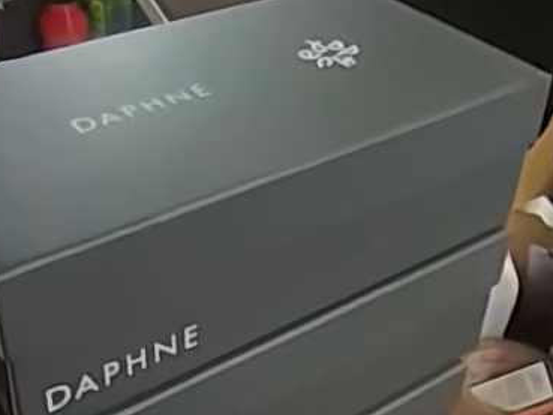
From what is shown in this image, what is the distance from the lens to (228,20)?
481 millimetres

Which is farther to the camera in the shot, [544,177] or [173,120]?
[544,177]

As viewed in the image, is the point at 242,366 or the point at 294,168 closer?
the point at 294,168

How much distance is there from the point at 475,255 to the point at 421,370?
8.0cm

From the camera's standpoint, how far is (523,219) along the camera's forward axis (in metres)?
0.77

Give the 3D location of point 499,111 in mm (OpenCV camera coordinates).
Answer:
(111, -48, 440)

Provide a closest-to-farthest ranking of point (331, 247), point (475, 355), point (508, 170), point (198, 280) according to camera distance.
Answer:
point (198, 280) < point (331, 247) < point (508, 170) < point (475, 355)

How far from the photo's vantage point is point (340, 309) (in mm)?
449

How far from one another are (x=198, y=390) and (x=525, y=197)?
511 mm

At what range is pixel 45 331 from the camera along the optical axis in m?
0.33

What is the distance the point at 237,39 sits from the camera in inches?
18.29

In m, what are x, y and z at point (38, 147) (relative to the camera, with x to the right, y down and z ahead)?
(-0.109, -0.027, 0.397)

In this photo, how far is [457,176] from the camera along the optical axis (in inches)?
17.22

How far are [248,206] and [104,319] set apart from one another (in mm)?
76

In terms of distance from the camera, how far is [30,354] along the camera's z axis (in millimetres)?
329

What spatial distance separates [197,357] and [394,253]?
11.9 centimetres

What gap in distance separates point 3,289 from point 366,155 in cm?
17.2

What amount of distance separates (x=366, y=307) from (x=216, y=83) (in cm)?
13.7

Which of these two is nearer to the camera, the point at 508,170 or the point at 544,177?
the point at 508,170

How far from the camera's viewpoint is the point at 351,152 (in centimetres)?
39.5

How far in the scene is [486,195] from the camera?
472mm

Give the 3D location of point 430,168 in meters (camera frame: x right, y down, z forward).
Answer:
(0.074, -0.019, 0.426)

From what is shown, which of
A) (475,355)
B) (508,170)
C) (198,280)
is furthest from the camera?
(475,355)
